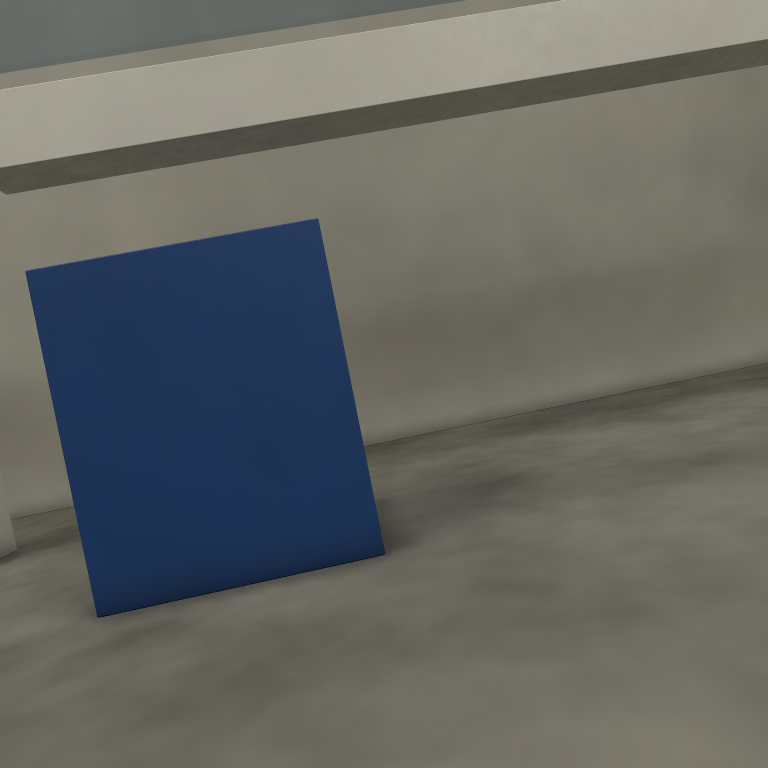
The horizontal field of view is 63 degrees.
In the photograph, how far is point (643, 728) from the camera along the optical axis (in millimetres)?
294

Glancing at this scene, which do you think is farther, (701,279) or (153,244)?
(701,279)

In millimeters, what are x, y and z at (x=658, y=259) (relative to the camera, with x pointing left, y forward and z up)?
(-779, 1773, 353)

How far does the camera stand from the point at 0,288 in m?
1.64

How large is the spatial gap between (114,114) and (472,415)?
1.12 meters

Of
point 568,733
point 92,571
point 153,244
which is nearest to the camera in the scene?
point 568,733

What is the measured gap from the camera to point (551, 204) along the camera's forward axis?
175.0 cm

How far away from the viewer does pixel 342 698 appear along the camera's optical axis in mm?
378

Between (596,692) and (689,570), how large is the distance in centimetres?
17.7

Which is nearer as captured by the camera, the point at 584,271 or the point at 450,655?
the point at 450,655

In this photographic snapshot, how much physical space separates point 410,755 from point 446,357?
57.20 inches

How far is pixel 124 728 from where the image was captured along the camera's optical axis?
0.39 meters

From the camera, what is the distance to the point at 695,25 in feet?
3.72

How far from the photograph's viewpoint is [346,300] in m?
1.71

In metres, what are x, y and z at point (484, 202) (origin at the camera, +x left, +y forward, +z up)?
(-0.279, 1.736, 0.504)

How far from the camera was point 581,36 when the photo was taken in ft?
3.67

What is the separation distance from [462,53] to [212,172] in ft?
2.73

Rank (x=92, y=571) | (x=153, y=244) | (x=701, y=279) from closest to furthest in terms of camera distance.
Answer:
(x=92, y=571) → (x=153, y=244) → (x=701, y=279)

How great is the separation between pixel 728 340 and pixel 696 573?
155.6 centimetres

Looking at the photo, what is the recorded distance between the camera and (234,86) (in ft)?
3.53

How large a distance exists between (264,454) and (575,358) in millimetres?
1301

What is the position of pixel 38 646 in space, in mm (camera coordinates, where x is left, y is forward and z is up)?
(324, 585, -246)

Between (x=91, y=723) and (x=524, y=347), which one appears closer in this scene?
(x=91, y=723)
